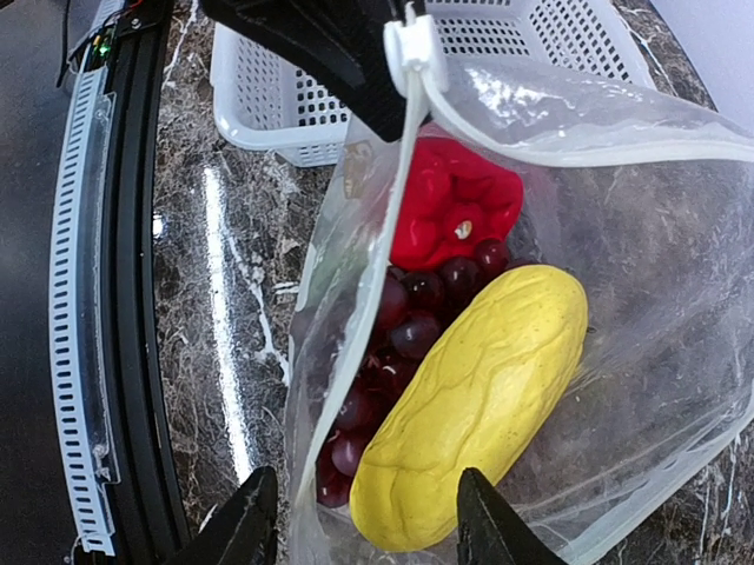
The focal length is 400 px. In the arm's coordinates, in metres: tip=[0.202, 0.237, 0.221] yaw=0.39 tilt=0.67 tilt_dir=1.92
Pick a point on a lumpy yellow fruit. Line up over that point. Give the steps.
Lumpy yellow fruit: at (493, 377)
Going straight down, the gripper lands at: (364, 460)
Offset right in the picture ~ 0.037 m
Offset up in the picture ~ 0.027 m
Picture right, in the arm's axes = (cos(yaw), sin(yaw)) = (cos(0.39), sin(0.39)) = (0.925, 0.380)
Picture up, in the arm's axes = (-sin(yaw), cos(yaw)) = (-0.380, 0.925)
Move = offset right * picture right + offset up * picture up = 0.037 * (0.925, 0.380) + 0.027 * (-0.380, 0.925) = (0.024, 0.039) m
New position = tip + move = (0.202, 0.237) + (0.024, 0.039) = (0.226, 0.276) m
Length of the move = sqrt(0.024**2 + 0.039**2) = 0.046 m
Lined up before the move (within 0.02 m)? 0.046 >= 0.02, so no
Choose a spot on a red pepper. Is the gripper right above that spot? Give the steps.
Red pepper: at (462, 200)
Going straight down, the gripper lands at: (364, 460)
Offset right in the picture ~ 0.046 m
Offset up in the picture ~ 0.106 m
Picture right, in the arm's axes = (cos(yaw), sin(yaw)) = (cos(0.39), sin(0.39)) = (0.925, 0.380)
Picture up, in the arm's axes = (-sin(yaw), cos(yaw)) = (-0.380, 0.925)
Move = offset right * picture right + offset up * picture up = 0.046 * (0.925, 0.380) + 0.106 * (-0.380, 0.925) = (0.002, 0.116) m
New position = tip + move = (0.202, 0.237) + (0.002, 0.116) = (0.204, 0.353) m
Length of the move = sqrt(0.002**2 + 0.116**2) = 0.116 m
Lined up (within 0.02 m)? 0.116 >= 0.02, so no
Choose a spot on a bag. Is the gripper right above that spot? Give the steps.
Bag: at (634, 173)
Going straight down, the gripper lands at: (364, 460)
Offset right in the picture ~ 0.285 m
Offset up in the picture ~ 0.217 m
Picture right, in the arm's axes = (cos(yaw), sin(yaw)) = (cos(0.39), sin(0.39)) = (0.925, 0.380)
Picture up, in the arm's axes = (-sin(yaw), cos(yaw)) = (-0.380, 0.925)
Move = offset right * picture right + offset up * picture up = 0.285 * (0.925, 0.380) + 0.217 * (-0.380, 0.925) = (0.181, 0.309) m
New position = tip + move = (0.202, 0.237) + (0.181, 0.309) = (0.383, 0.546) m
Length of the move = sqrt(0.181**2 + 0.309**2) = 0.358 m
Lined up (within 0.02 m)? 0.358 >= 0.02, so no
